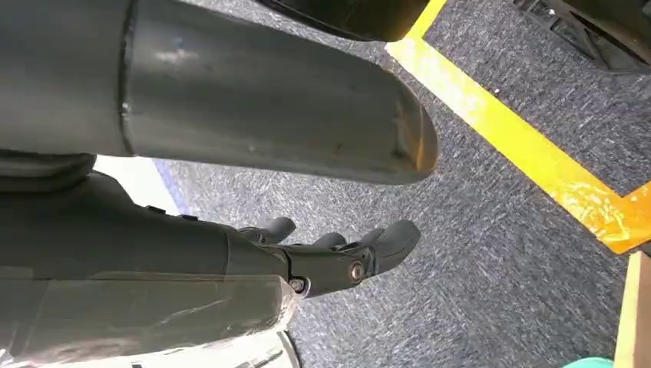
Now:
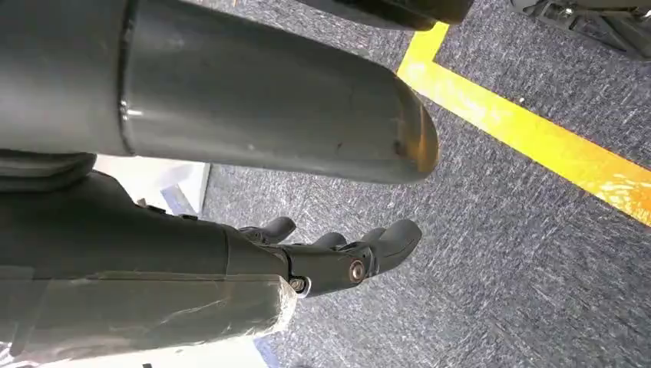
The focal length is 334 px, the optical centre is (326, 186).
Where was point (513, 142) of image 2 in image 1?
[482, 130]
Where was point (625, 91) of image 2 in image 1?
[586, 97]
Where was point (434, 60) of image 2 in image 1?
[424, 37]
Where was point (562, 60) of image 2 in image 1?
[539, 58]
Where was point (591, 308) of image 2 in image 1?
[520, 286]
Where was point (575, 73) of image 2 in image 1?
[548, 73]
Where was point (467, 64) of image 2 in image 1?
[454, 47]
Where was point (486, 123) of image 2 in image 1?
[461, 108]
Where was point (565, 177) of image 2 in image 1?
[521, 169]
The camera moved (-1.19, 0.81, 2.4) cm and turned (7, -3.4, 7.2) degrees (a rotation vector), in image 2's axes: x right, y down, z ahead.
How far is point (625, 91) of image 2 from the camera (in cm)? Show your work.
Same point in image 1: (586, 97)
Lens distortion: small
With the camera's turn undone = (586, 97) rotated by (-7, 3.4, -7.2) degrees = (599, 103)
Disparity in x = 599 - 625 = -26 px
Pixels from centre = 599 - 326 = 273 px
Depth = (focal length · move right - pixels from centre · move ahead) / disparity = (334 · (-1.19) - 273 · 2.4) / (-26) = (-397.46 - 655.2) / (-26) = -1052.66 / (-26) = 40.5 cm
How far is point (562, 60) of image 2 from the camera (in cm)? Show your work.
Same point in image 1: (539, 58)
Lens distortion: small
With the camera's turn undone = (539, 58) rotated by (-7, 3.4, -7.2) degrees = (542, 73)
Disparity in x = 542 - 562 = -20 px
Pixels from centre = 542 - 326 = 216 px
Depth = (focal length · move right - pixels from centre · move ahead) / disparity = (334 · (-1.19) - 216 · 2.4) / (-20) = (-397.46 - 518.4) / (-20) = -915.86 / (-20) = 45.8 cm
